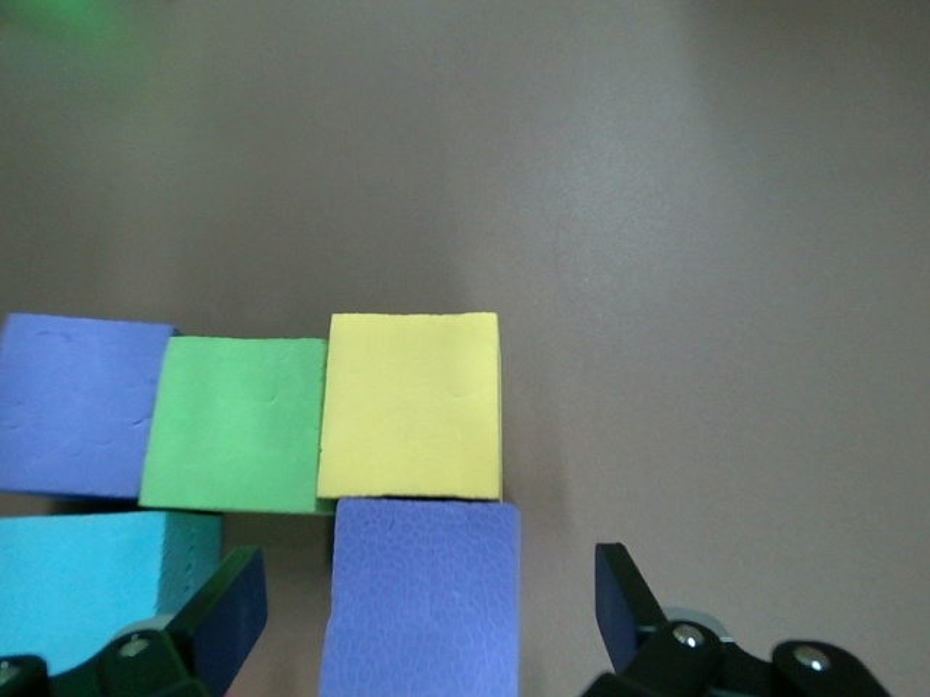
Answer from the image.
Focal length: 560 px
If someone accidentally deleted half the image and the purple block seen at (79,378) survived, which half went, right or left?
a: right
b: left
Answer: a
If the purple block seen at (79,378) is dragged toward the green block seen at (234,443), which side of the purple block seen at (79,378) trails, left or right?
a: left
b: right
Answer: a
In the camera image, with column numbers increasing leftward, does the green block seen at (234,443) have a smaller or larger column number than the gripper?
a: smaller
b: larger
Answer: b
